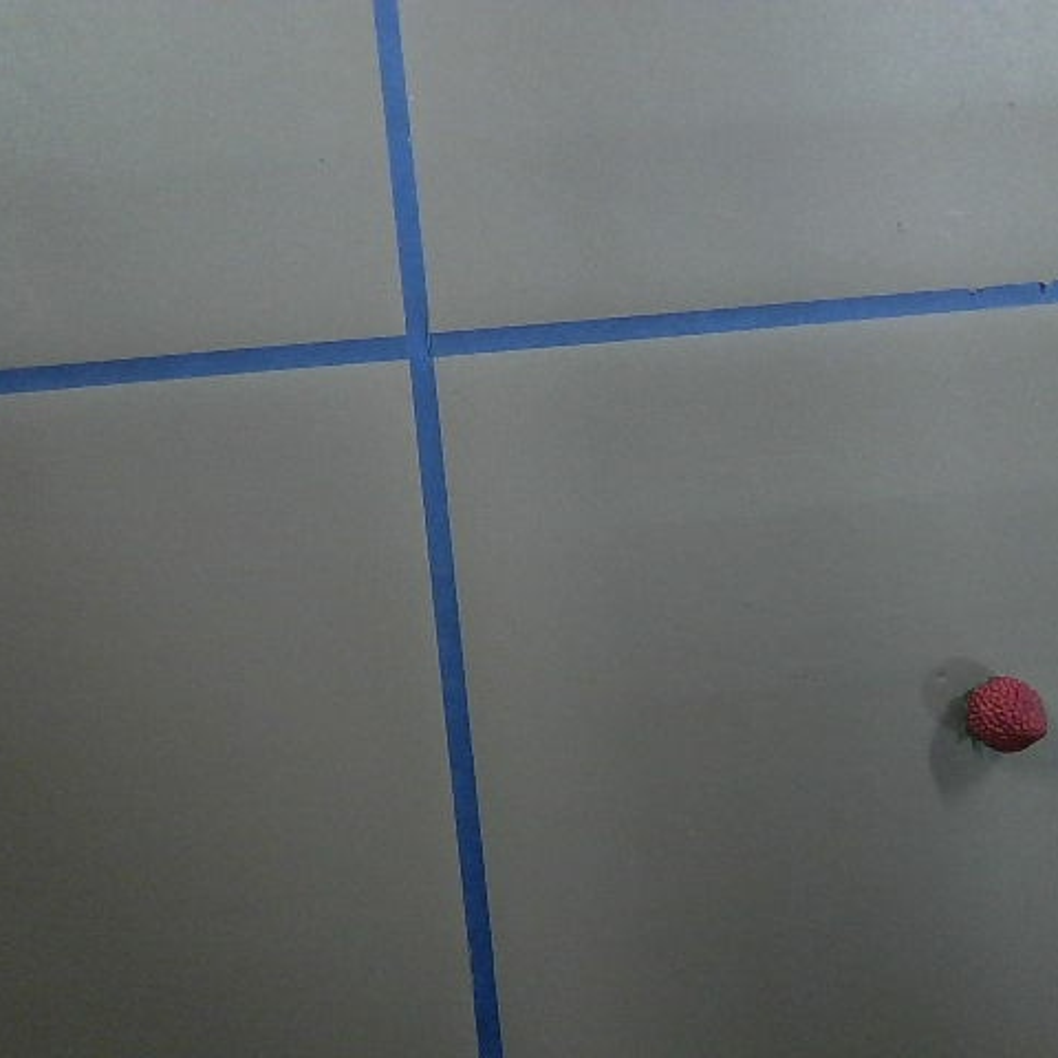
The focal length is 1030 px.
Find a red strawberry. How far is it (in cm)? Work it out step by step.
Position in the image: (1003, 706)
Edge pixels: (1006, 677), (1006, 750)
Span in pixels = 750 − 677 = 73 px
Physical span ≈ 2.9 cm
Depth = focal length × physical span / span in pixels = 1030 × 2.9 / 73 = 40.9 cm
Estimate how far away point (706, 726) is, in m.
0.43
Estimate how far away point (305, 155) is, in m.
0.42
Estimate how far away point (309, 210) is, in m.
0.42
